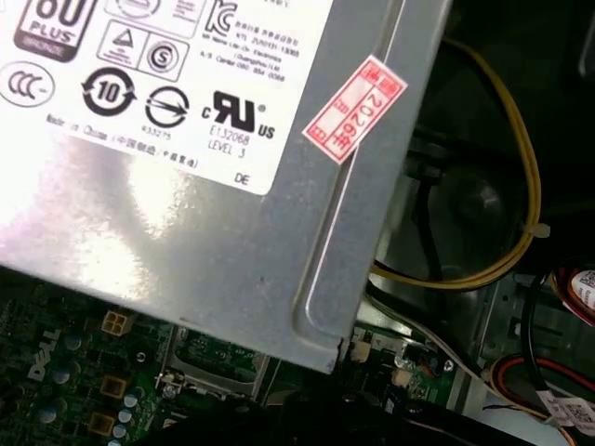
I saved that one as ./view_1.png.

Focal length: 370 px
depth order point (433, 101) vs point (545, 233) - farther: point (433, 101)
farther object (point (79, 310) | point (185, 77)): point (79, 310)
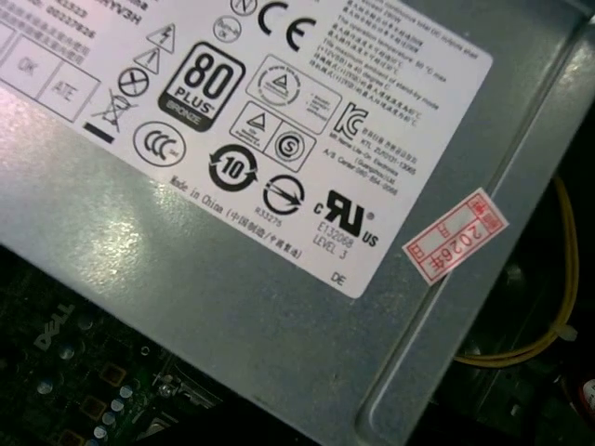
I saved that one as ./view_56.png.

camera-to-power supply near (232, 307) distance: 0.05 meters
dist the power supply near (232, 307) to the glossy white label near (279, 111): 0.03 meters
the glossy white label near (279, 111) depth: 0.05 meters
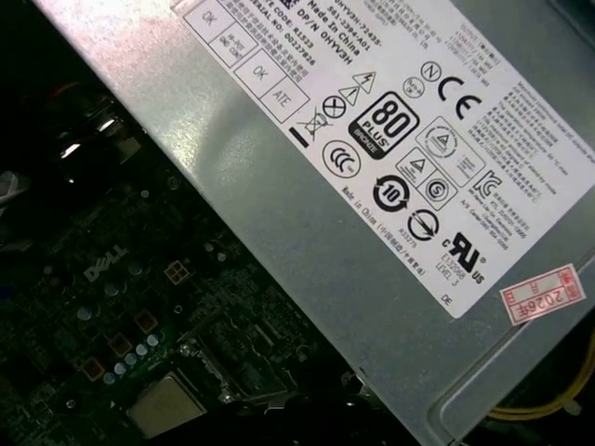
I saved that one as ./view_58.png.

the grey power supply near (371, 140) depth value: 0.07 meters
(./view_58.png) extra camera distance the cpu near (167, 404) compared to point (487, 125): 0.12 meters
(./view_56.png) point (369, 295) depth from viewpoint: 0.05 meters
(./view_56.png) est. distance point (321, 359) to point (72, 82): 0.05 meters
